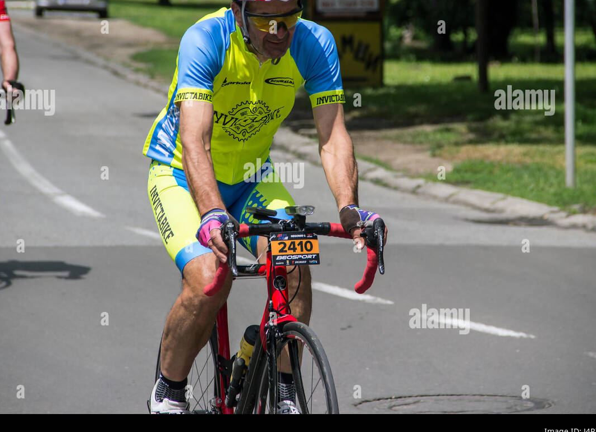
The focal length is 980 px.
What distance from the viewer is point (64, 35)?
28.7 m

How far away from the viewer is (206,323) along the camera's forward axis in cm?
370

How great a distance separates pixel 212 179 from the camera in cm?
352

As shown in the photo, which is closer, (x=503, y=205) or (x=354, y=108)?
(x=503, y=205)

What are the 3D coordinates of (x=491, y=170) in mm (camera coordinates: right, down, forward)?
(2298, -544, 11724)

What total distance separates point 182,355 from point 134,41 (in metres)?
24.9

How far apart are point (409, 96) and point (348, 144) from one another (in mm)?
14936

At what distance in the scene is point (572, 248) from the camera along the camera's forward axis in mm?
8496

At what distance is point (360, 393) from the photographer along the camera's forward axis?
16.4 feet

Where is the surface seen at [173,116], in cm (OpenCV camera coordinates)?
(-50, -40, 396)

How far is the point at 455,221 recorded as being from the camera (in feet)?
31.5

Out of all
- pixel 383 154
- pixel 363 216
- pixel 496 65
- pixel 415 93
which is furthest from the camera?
pixel 496 65

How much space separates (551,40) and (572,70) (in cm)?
2039

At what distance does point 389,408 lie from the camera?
4775mm

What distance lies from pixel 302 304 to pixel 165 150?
0.91 metres

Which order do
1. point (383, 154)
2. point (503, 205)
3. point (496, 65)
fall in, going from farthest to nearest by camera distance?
point (496, 65) → point (383, 154) → point (503, 205)

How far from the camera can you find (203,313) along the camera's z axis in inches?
144

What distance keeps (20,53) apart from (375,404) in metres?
21.1

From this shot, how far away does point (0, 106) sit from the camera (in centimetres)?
1634

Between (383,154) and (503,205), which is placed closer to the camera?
(503,205)

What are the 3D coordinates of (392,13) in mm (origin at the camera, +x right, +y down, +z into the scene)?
(2976, -6423, 31057)

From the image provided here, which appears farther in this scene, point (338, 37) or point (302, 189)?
point (338, 37)

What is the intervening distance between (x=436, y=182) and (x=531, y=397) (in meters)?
6.43
